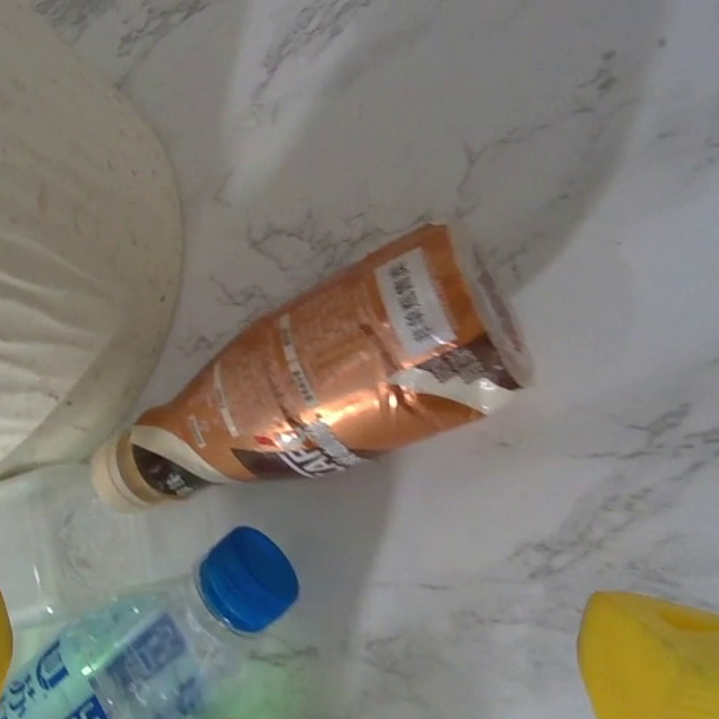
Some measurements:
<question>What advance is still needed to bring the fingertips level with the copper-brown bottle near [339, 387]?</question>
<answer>About 9.0 centimetres along the axis.</answer>
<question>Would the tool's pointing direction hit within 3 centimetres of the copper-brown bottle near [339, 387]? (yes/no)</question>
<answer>Yes</answer>
